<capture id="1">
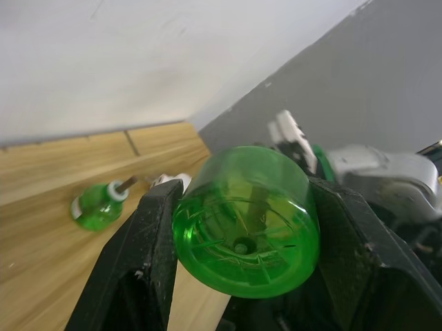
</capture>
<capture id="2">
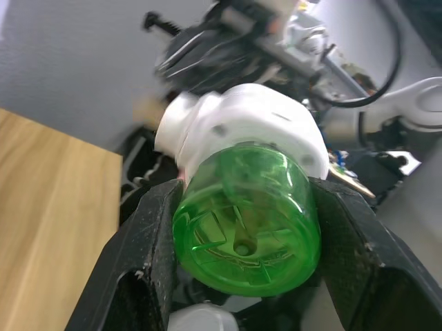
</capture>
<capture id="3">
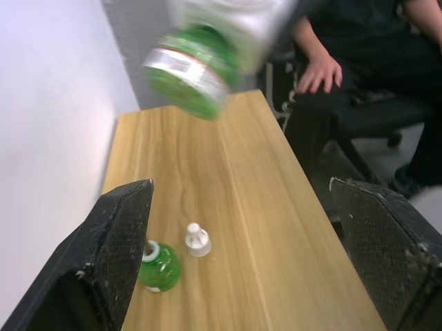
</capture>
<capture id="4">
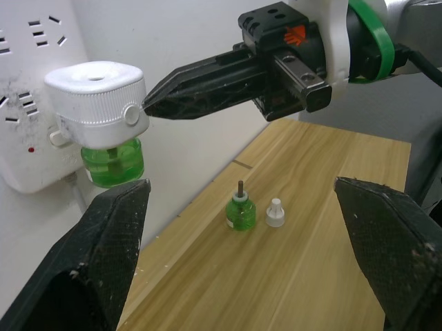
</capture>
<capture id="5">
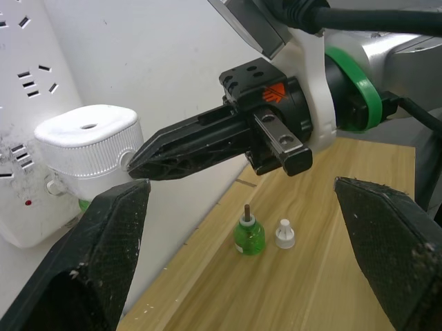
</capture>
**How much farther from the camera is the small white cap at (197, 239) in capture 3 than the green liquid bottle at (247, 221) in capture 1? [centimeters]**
22 centimetres.

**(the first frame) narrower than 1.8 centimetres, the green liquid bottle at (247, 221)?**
No.

